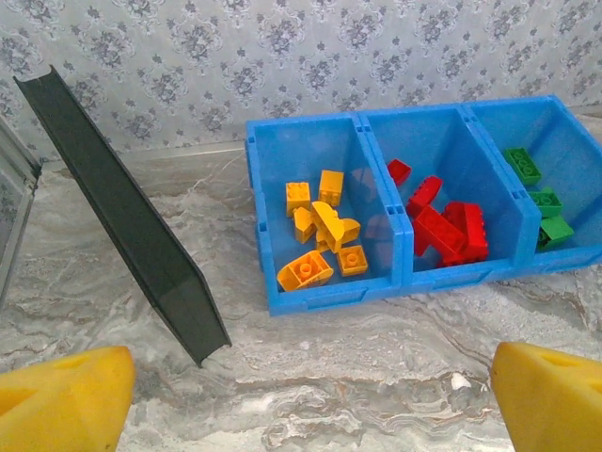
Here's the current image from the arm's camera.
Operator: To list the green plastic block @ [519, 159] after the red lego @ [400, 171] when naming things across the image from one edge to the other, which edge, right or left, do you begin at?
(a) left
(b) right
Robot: (a)
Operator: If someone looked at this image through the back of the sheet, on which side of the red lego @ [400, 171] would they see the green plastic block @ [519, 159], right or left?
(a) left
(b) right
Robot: (a)
